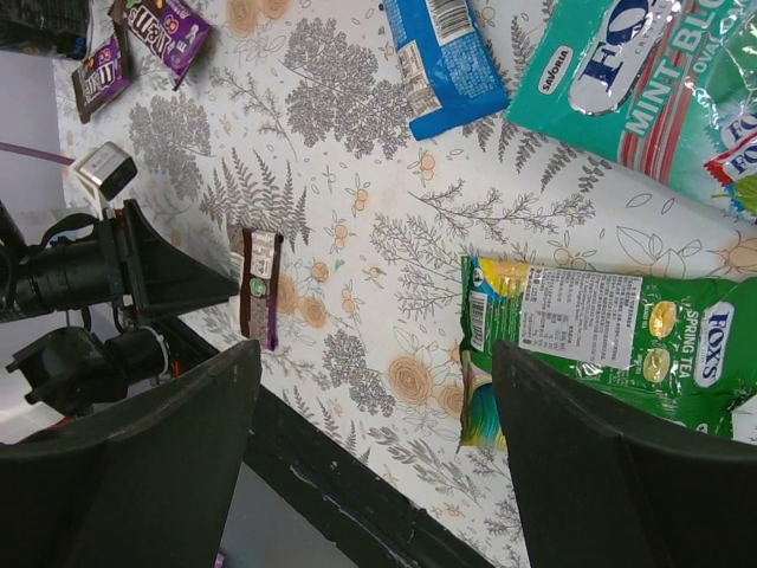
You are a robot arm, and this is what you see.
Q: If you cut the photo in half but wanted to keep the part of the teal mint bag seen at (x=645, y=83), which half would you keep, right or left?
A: Right
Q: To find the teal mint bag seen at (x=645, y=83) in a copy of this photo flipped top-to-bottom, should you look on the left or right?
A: Right
